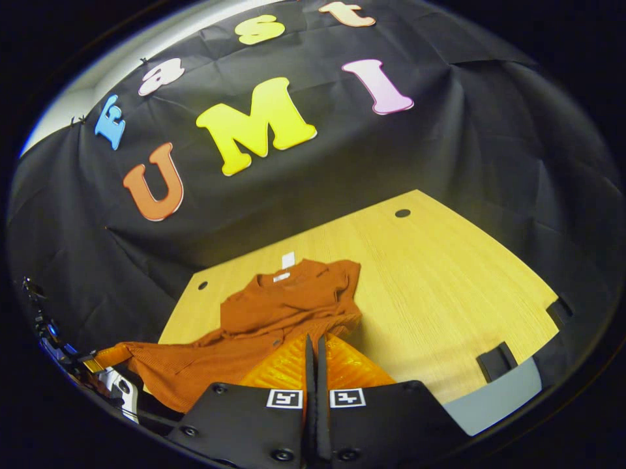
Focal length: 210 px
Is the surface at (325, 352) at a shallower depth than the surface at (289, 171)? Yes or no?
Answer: yes
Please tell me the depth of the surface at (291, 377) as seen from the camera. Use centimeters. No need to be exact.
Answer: 8 cm
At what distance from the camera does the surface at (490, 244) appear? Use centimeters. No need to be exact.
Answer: 37 cm
